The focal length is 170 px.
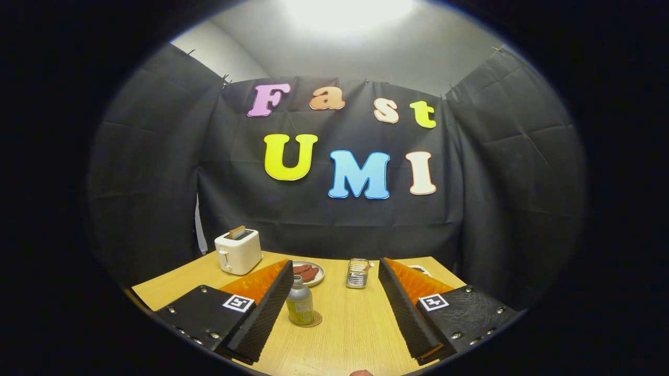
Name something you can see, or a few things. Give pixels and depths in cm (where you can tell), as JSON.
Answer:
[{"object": "bottle", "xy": [300, 302], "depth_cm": 25.5}, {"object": "coaster", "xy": [316, 321]}, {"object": "cup", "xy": [357, 273], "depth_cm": 53.3}, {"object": "bench", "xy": [360, 329]}, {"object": "toaster", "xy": [239, 251], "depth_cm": 52.9}, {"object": "plate", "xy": [319, 277], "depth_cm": 57.1}]

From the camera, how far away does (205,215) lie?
96.8 centimetres

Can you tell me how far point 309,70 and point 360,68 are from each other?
49.7 cm

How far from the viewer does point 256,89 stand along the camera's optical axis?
0.990 metres

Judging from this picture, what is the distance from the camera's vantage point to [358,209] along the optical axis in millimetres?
906

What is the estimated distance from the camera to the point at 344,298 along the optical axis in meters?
0.462

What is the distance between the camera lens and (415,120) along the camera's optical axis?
0.930 m

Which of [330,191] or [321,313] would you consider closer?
[321,313]

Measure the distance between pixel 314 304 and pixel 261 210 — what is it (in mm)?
715

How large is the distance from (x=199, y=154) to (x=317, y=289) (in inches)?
50.80

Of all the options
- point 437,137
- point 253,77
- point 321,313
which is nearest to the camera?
point 321,313

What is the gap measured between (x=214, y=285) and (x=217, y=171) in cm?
87.8

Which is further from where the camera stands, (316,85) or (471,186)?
(316,85)

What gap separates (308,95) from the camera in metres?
0.975

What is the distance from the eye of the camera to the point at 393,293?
9.4 cm

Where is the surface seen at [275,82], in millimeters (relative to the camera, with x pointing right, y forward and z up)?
(-487, 991, 1002)

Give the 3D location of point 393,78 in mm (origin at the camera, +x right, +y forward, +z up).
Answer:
(506, 1147, 1214)

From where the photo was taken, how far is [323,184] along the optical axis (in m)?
0.933
